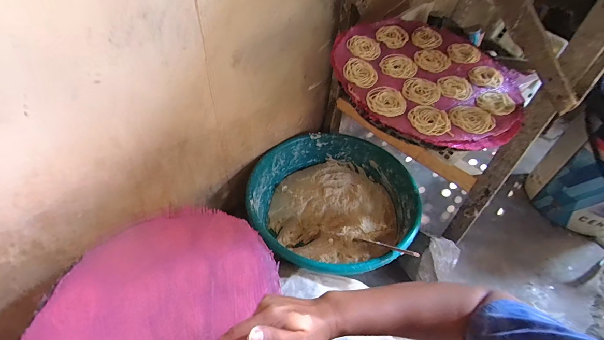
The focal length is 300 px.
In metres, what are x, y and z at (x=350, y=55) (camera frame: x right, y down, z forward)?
(0.096, -0.226, 0.583)

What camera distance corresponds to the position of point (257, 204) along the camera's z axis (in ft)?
2.56

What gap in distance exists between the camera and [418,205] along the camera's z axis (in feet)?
2.36

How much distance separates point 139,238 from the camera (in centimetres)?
52.2

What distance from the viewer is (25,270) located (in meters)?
0.53

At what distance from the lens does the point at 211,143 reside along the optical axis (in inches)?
26.98

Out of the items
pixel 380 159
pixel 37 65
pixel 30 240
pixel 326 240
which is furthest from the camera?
pixel 380 159

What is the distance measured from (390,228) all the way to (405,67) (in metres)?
0.38

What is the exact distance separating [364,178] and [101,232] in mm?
677

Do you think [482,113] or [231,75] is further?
[231,75]

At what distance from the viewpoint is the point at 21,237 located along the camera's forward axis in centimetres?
49.6

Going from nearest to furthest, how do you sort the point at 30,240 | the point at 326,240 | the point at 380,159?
the point at 30,240
the point at 326,240
the point at 380,159

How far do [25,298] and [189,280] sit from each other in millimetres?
347

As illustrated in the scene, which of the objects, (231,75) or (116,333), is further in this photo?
(231,75)

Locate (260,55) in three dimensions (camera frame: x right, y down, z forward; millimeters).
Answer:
(-91, -249, 645)

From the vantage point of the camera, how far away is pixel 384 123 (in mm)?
490

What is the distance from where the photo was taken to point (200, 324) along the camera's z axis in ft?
1.42

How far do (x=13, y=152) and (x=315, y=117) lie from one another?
0.69 metres

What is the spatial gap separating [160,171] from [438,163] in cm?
63.8

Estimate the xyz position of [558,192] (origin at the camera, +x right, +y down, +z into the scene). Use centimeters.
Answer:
(75.6, 6.5, 87.2)

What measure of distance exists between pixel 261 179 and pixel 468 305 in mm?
568

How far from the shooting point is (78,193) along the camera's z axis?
20.67 inches

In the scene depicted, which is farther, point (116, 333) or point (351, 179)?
point (351, 179)
